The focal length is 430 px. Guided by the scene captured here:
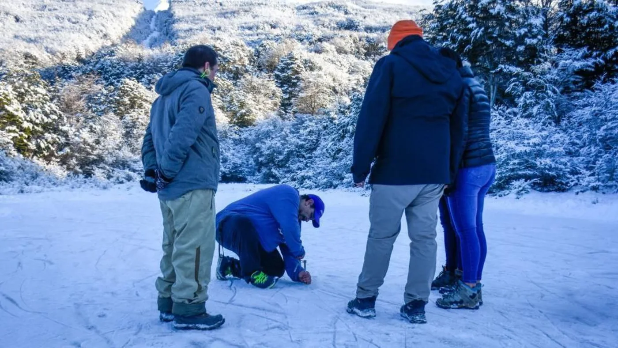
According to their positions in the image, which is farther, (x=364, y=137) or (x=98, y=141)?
(x=98, y=141)

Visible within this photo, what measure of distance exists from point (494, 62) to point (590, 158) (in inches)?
212

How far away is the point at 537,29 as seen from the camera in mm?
12977

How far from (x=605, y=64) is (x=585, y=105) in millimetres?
2331

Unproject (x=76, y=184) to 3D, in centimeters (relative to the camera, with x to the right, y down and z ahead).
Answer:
(-763, 35, 1400)

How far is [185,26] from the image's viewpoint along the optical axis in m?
57.5

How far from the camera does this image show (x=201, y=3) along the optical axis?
238 feet

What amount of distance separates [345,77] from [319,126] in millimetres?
13451

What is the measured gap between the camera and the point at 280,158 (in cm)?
1823

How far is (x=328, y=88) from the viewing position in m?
24.3

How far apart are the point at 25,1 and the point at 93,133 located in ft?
190

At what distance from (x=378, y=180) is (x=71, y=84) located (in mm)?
26727

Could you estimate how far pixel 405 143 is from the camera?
2.29m

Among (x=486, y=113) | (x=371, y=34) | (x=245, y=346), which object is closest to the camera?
(x=245, y=346)

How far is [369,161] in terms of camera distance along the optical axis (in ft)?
7.52

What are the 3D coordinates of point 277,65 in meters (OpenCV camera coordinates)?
(-2.24, -7.83, 30.73)

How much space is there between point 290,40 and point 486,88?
87.3ft

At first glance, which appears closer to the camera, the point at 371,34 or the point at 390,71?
the point at 390,71

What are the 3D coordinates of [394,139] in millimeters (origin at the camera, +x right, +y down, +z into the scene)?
(465, -185, 2312)

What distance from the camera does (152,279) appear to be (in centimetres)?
346

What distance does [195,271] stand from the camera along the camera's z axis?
90.9 inches

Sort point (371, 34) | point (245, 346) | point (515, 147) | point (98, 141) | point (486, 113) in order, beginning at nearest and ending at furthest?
1. point (245, 346)
2. point (486, 113)
3. point (515, 147)
4. point (98, 141)
5. point (371, 34)

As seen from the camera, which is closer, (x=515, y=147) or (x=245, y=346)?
(x=245, y=346)
